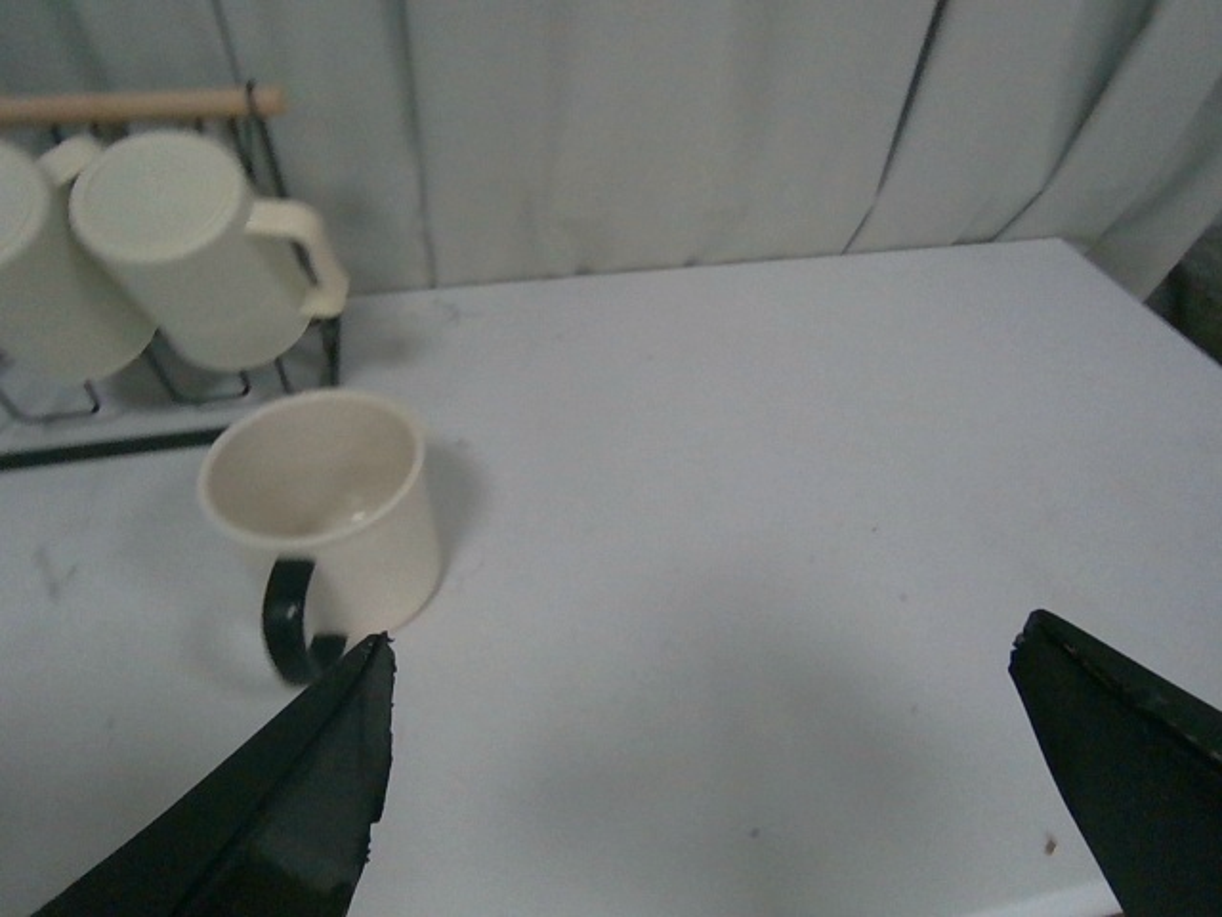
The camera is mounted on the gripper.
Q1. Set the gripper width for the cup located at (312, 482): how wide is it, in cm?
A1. 7.5 cm

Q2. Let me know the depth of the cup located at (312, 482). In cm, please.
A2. 39.2 cm

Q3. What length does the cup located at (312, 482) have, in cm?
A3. 11.7 cm

